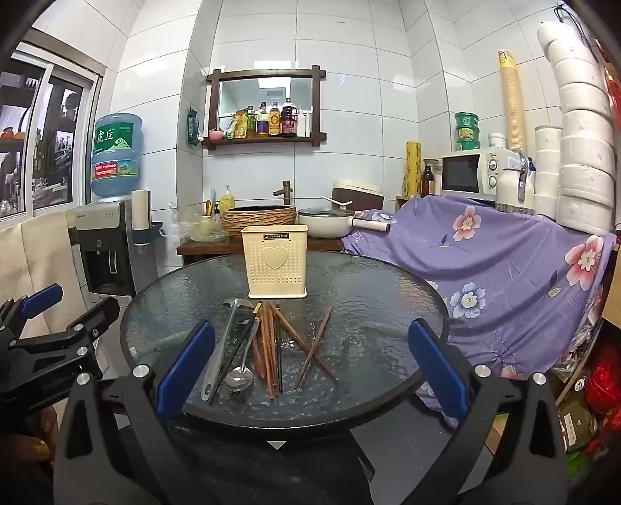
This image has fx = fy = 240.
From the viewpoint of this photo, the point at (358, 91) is 1.360 m away.
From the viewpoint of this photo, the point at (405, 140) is 1.481 m away.
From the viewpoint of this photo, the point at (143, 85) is 0.823 m away.
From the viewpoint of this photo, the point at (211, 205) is 1.374 m away.
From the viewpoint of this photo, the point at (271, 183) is 1.460 m away.
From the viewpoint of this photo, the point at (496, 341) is 0.561 m away.
